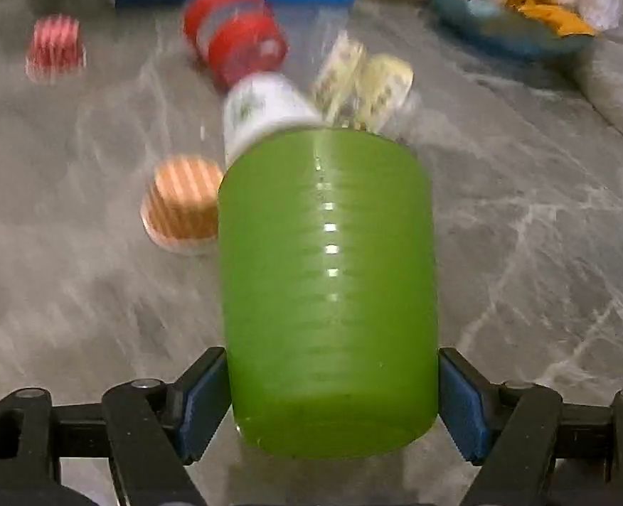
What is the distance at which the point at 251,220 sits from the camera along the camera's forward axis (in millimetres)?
143

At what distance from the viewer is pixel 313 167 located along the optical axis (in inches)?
5.53

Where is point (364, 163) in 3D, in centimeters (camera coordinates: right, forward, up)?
(1.4, 14.2, 2.4)

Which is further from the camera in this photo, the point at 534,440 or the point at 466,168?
the point at 466,168

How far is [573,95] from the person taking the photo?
58.7 centimetres

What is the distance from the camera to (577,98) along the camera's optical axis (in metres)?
0.585

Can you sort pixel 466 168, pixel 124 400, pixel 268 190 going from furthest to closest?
pixel 466 168, pixel 268 190, pixel 124 400

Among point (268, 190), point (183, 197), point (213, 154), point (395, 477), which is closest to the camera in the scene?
point (268, 190)

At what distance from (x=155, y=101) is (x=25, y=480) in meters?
0.328

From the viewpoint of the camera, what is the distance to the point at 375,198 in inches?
5.51

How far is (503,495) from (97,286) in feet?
0.713

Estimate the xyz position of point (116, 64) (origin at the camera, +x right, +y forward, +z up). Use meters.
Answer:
(-0.153, 0.377, 0.146)

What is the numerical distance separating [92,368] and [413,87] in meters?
0.378

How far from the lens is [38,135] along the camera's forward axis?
30.1 centimetres

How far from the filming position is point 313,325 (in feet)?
0.417

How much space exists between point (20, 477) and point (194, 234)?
207 millimetres

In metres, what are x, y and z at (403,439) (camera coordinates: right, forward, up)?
(0.024, 0.135, -0.050)

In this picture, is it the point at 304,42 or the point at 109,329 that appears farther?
the point at 304,42

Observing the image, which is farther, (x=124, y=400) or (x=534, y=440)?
(x=124, y=400)

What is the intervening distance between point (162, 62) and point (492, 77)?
1.168 ft

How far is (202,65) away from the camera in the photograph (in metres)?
0.404

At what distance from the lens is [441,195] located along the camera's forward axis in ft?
1.173

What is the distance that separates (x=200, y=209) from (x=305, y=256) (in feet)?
0.448
